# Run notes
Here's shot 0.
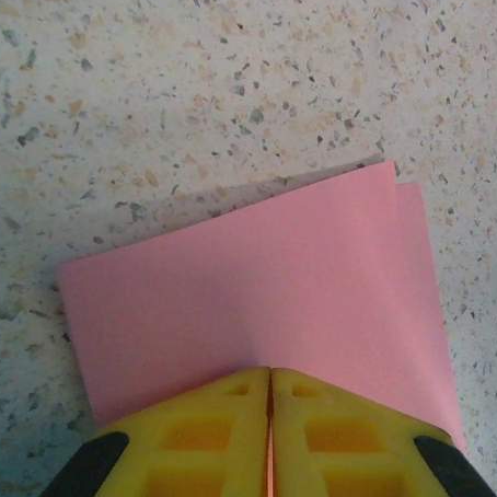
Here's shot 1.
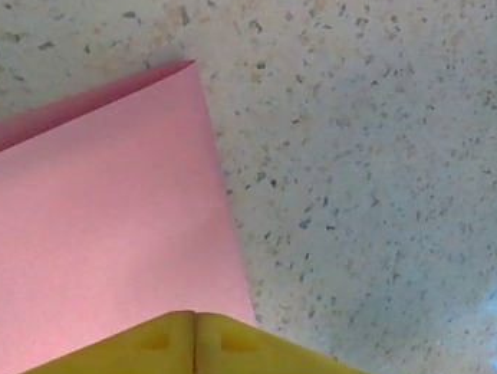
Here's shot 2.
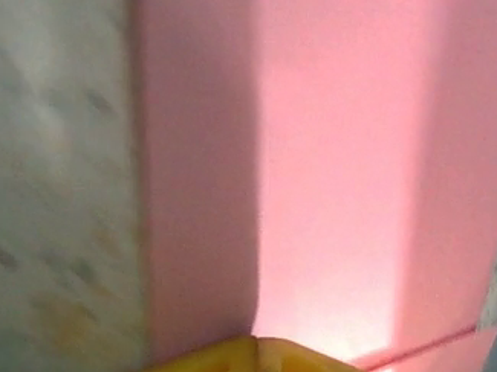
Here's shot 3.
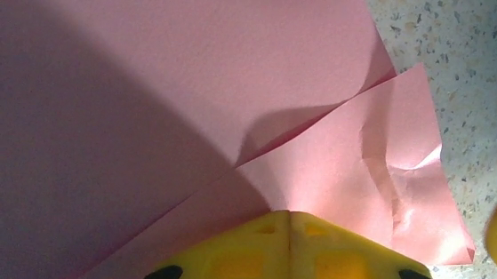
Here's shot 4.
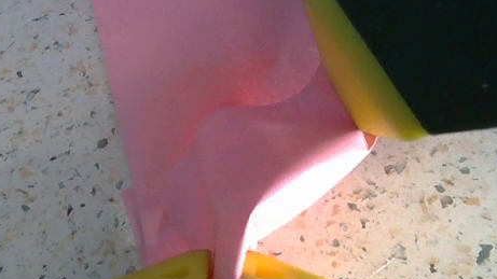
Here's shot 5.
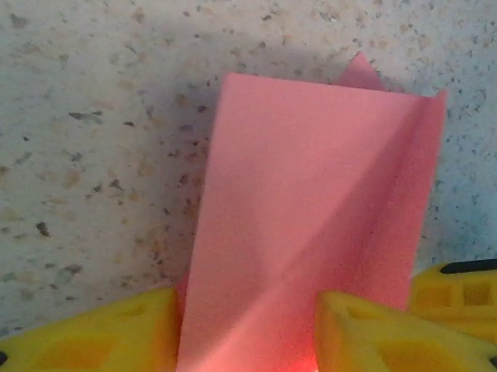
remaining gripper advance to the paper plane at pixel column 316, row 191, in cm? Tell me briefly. Roughly 2.9 cm.
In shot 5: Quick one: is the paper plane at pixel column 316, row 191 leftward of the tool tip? no
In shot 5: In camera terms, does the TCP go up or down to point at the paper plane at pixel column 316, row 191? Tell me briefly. Up.
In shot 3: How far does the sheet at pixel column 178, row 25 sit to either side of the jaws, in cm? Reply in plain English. Roughly 2.4 cm left for the sheet at pixel column 178, row 25.
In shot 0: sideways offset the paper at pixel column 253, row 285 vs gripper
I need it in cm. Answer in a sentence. I'd say 0.4 cm left.
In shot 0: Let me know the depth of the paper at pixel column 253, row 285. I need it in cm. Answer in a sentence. The camera is 9.5 cm from the paper at pixel column 253, row 285.
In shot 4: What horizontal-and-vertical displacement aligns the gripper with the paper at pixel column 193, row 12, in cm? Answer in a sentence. That's 1.0 cm left and 3.8 cm up.
